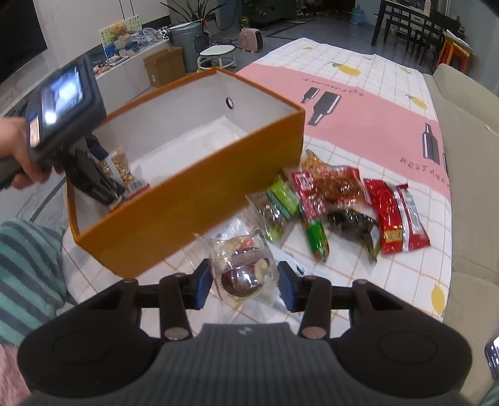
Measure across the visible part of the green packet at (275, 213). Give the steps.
Physical size ≈ 5.4 cm
Opposite edges: (259, 222), (298, 201)
Size in the image = √((298 − 259)² + (222 − 201)²) = 44 px
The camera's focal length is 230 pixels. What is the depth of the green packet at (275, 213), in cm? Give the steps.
Distance = focal length × physical size / size in the image = 230 × 5.4 / 44 = 28.2 cm
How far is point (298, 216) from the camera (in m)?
0.31
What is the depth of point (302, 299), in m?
0.09
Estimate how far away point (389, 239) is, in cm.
26.3
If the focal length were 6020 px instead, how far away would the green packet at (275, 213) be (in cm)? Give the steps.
Distance = focal length × physical size / size in the image = 6020 × 5.4 / 44 = 738.8 cm
